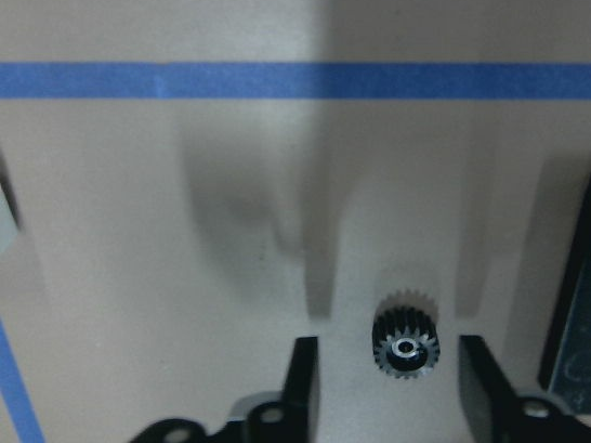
Operator: how wide would u say the gear at (405, 337) is
Use a full sentence.
Robot: The real width of the gear at (405, 337) is roughly 0.022 m.
Operator: Depth reading at the gear at (405, 337)? Use a full sentence.
Robot: The gear at (405, 337) sits 0.162 m from the camera.
